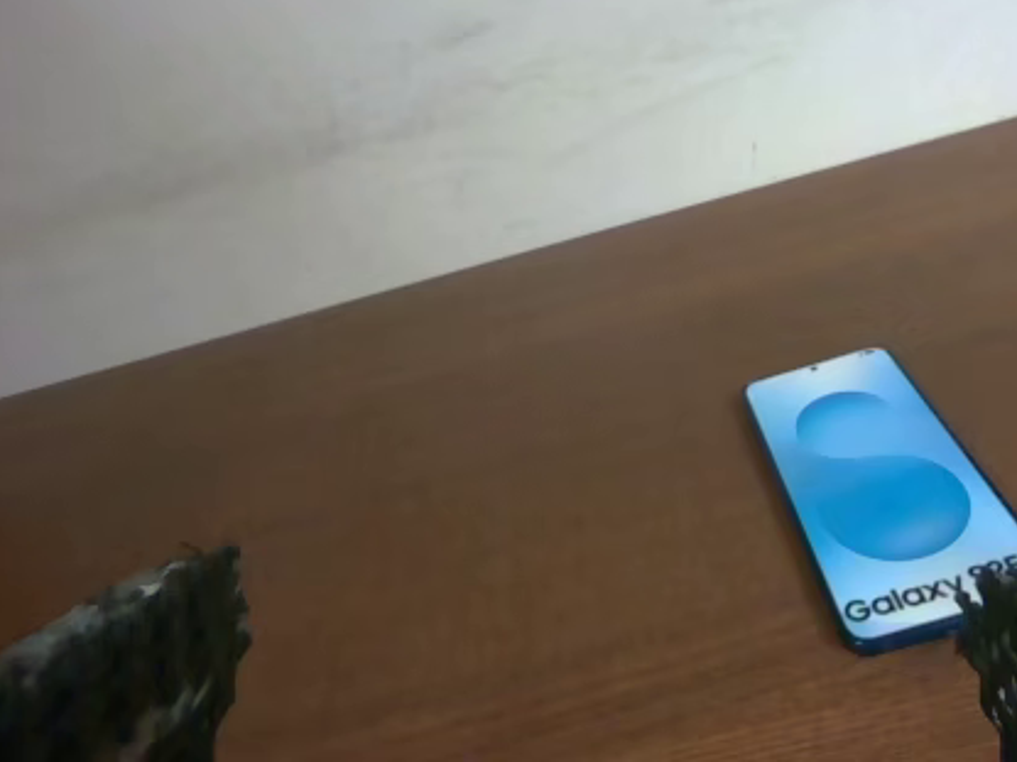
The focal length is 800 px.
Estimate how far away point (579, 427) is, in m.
0.420
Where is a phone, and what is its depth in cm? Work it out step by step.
Location: (905, 518)
Edge pixels: (801, 527), (972, 459)
Span in pixels = √((972 − 801)² + (527 − 459)²) = 184 px
True span ≈ 7.5 cm
Depth = focal length × true span ÷ span in pixels = 800 × 7.5 ÷ 184 = 32.6 cm
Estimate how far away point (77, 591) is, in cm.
40.8
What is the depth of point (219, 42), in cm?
53.9
